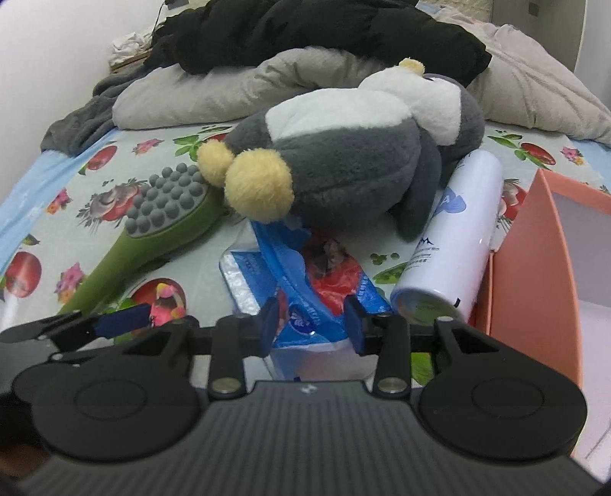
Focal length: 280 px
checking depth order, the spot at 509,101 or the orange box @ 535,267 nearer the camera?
The orange box @ 535,267.

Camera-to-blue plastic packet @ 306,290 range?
Approximately 16.0 cm.

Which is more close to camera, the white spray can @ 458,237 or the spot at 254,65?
The white spray can @ 458,237.

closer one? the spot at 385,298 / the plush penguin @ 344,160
The plush penguin @ 344,160.

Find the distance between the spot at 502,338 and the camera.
Approximately 13.6 cm.

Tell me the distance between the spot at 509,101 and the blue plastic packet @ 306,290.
Approximately 46.6 cm.

